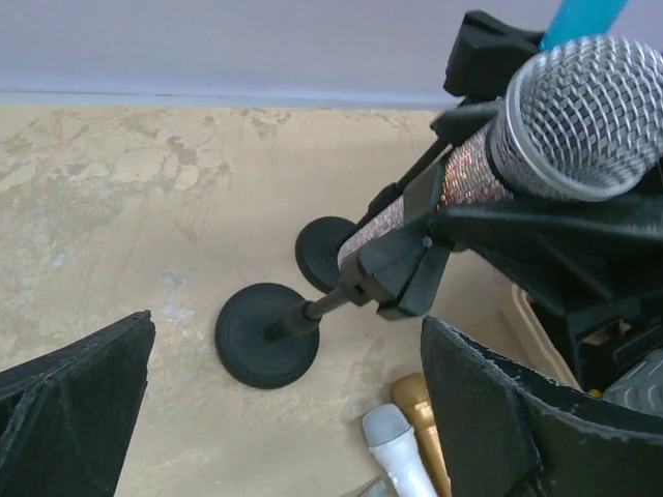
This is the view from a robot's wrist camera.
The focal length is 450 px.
Operator: ok so the point at (36, 83) and the point at (28, 392), which one is further away from the camera in this shot
Robot: The point at (36, 83).
Operator: Check whether the distance from the camera to the stand seen at (267, 337) is below 0.2 m. Reply YES or NO.
Robot: NO.
Operator: What's the camera depth reading for the point at (142, 266)?
Robot: Approx. 0.460 m.
